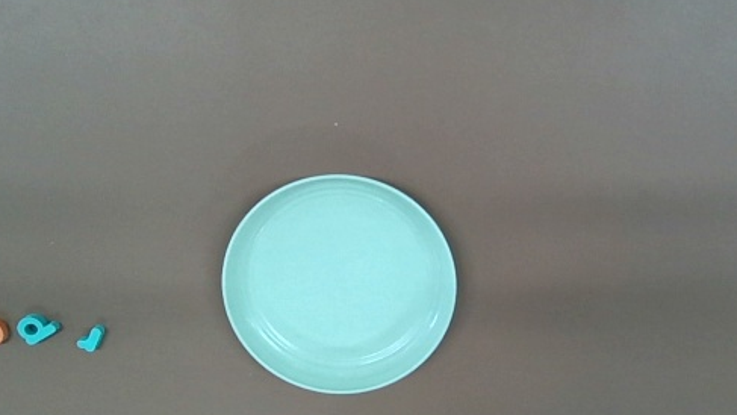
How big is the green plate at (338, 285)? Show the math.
True span ≈ 19.9 cm
Edges: (221, 284), (456, 284)
Span in pixels = 456 − 221 = 235 px
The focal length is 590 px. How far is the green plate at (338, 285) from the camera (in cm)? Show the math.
Distance from the camera = focal length × true span / span in pixels = 590 × 19.9 / 235 = 50.0 cm
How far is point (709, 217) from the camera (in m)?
0.507
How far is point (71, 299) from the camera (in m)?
0.522
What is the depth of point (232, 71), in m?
0.470
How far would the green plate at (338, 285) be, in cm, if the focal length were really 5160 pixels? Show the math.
Distance from the camera = focal length × true span / span in pixels = 5160 × 19.9 / 235 = 437.0 cm
